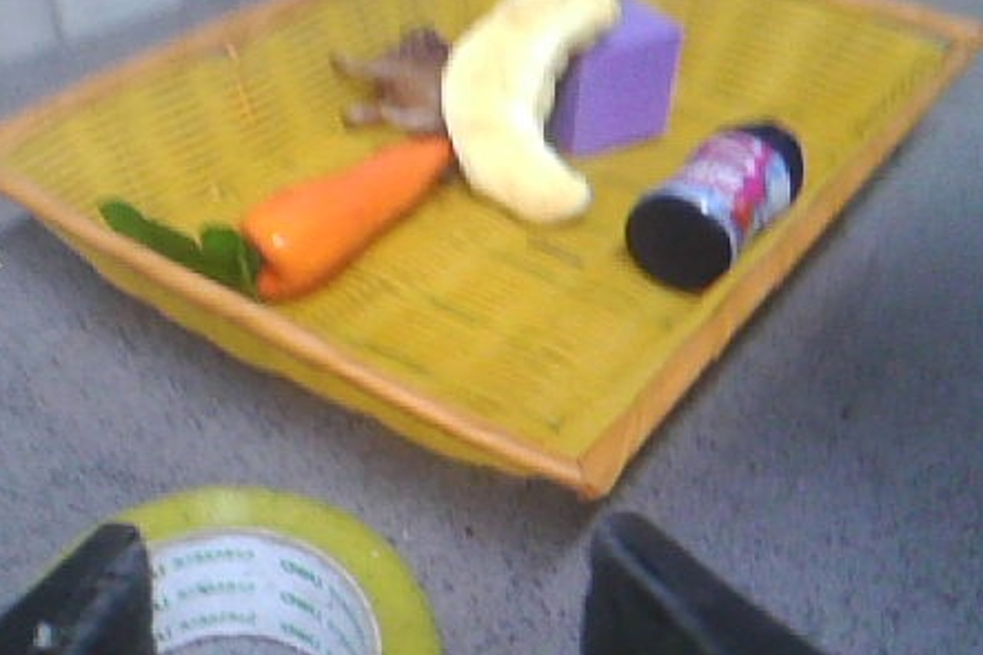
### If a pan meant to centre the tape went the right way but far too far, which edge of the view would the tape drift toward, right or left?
Right.

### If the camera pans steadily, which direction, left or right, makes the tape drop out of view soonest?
Right.

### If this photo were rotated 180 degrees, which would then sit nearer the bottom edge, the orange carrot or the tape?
The orange carrot.

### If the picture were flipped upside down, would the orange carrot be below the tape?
Yes.

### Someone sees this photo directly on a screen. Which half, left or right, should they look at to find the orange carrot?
Left.

